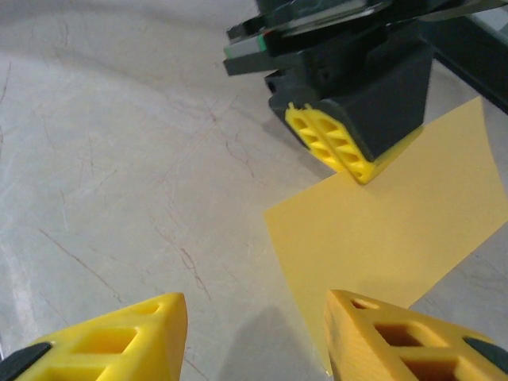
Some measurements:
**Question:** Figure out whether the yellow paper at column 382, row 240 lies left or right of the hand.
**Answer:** right

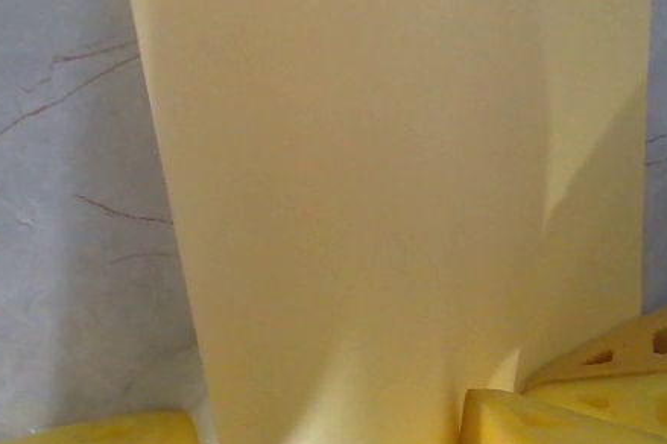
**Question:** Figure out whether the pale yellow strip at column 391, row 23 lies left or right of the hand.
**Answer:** right

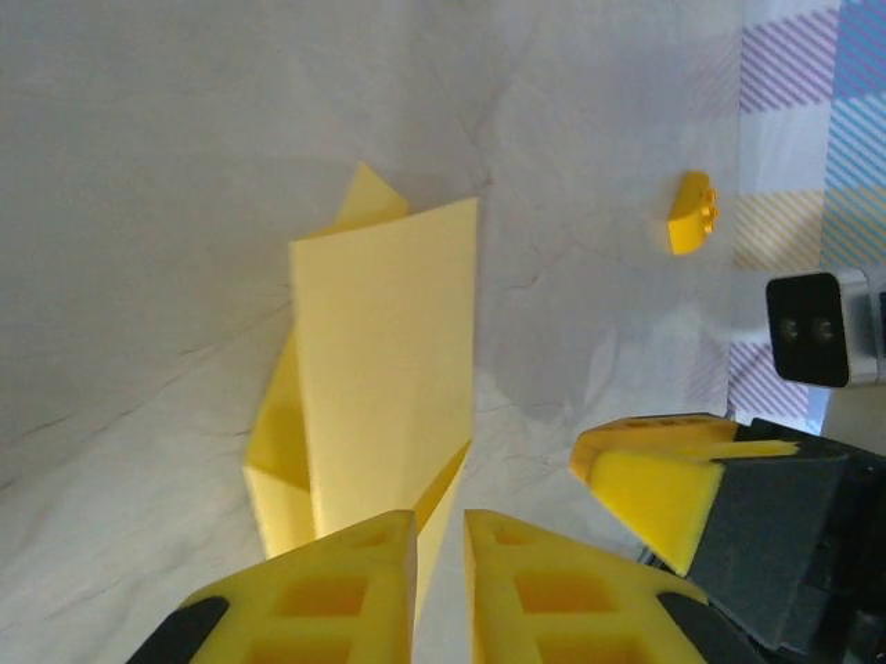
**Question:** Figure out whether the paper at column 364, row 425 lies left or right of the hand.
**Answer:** left

